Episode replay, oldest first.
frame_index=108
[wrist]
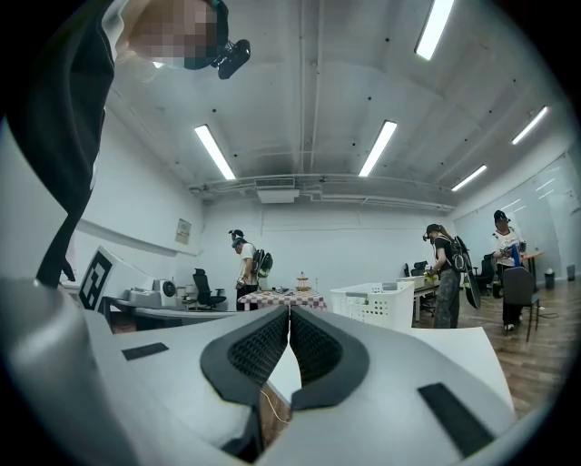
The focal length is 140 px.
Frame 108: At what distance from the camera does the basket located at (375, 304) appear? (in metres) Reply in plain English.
Around 0.33 m.
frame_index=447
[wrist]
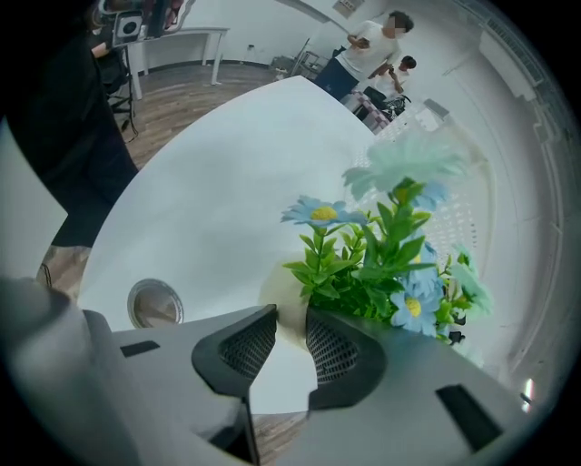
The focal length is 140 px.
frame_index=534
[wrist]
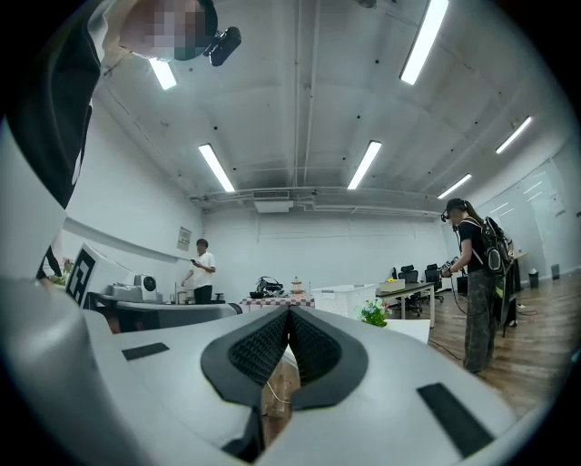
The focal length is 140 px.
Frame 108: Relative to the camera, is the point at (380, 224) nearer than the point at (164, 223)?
No
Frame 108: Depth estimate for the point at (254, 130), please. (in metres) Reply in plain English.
Roughly 2.07 m.
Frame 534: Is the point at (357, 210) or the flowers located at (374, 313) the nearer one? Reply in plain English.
Going with the flowers located at (374, 313).
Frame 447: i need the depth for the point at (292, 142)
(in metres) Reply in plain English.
It's 0.24 m away.
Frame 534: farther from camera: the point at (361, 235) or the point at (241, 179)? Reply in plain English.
The more distant is the point at (361, 235).
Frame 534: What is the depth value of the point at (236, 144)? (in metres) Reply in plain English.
Estimated at 2.25 m.
